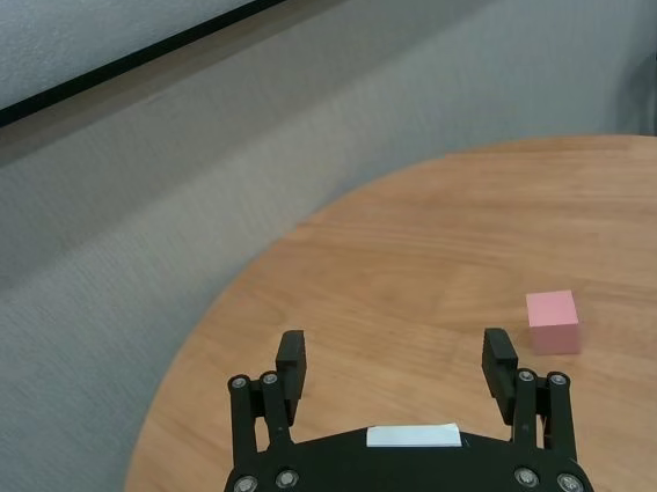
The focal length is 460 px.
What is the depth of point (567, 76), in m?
0.928
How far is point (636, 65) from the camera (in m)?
1.143
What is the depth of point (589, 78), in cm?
99.3
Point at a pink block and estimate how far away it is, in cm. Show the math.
Location: (552, 311)
Edge pixels: (550, 292), (557, 353)
Size in pixels = √((557 - 550)² + (353 - 292)²) = 61 px
True size ≈ 4.1 cm
Distance from the camera = focal length × true size / size in pixels = 460 × 4.1 / 61 = 30.9 cm
